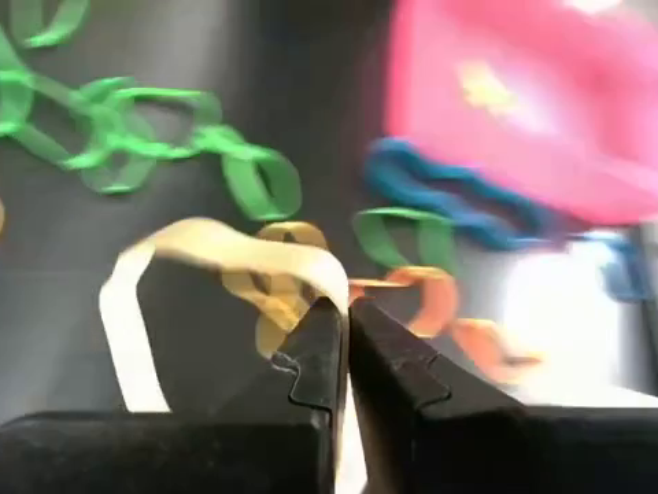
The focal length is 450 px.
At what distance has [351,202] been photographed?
0.990 feet

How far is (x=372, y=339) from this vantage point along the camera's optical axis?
0.265ft

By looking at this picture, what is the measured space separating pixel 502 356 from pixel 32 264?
0.285 meters

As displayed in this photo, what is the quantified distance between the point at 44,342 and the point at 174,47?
200 millimetres

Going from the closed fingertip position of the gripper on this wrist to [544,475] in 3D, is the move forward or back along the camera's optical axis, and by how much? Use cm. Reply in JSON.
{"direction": "back", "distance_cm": 7.3}

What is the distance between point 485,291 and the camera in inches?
12.66

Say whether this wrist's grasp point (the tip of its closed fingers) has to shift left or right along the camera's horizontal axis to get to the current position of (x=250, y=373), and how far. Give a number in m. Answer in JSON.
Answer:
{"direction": "left", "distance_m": 0.047}

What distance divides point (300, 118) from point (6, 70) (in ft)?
0.576

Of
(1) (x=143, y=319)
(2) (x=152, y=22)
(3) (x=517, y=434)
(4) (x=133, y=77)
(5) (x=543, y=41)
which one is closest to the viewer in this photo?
(3) (x=517, y=434)

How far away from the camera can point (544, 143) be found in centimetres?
31.2

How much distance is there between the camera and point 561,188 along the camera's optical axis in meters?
0.363

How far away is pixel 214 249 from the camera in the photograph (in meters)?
0.250

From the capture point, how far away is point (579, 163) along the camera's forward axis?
0.329m

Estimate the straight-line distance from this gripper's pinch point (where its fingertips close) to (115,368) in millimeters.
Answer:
151

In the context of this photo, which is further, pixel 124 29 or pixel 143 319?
pixel 124 29

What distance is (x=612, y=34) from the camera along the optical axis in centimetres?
43.1

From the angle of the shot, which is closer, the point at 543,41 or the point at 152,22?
the point at 152,22

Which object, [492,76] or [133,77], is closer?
[133,77]

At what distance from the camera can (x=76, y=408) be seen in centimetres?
19.6

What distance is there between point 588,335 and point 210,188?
300mm

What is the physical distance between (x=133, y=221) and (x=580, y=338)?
32.4 cm

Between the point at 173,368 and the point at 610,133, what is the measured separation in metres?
0.455

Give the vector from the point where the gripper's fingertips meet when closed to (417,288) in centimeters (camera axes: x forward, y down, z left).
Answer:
(18.7, 0.9, -5.2)

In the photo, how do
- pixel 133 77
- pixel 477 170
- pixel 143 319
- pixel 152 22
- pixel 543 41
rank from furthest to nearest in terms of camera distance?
pixel 543 41 > pixel 477 170 > pixel 152 22 > pixel 133 77 > pixel 143 319

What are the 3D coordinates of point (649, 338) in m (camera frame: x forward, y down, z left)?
(0.372, 0.074, -0.260)

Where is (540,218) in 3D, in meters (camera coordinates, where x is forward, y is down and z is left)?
(0.365, -0.023, -0.169)

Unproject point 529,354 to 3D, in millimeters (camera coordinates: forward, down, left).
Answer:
(316, 75, -139)
